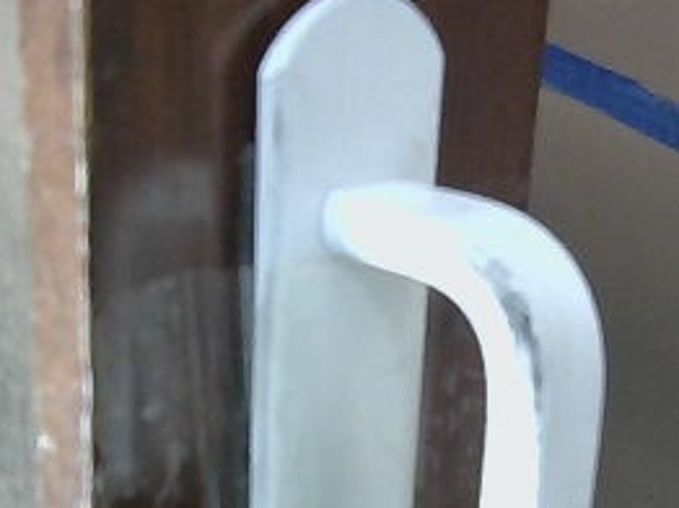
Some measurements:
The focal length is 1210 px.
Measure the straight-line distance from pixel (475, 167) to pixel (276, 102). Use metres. Approx. 0.036 metres.
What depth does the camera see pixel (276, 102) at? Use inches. Approx. 4.9 inches.
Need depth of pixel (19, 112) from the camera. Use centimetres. Approx. 26.0 centimetres.
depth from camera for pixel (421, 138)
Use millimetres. Approx. 137 millimetres.
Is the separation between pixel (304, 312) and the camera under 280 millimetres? Yep.
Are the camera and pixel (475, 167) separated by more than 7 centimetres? Yep.
